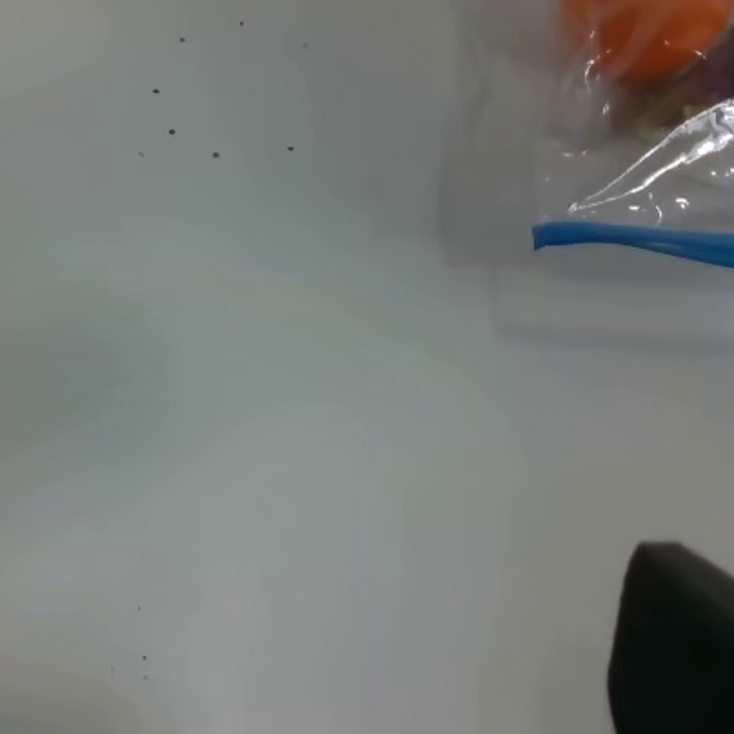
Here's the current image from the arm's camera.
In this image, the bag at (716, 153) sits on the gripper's right.
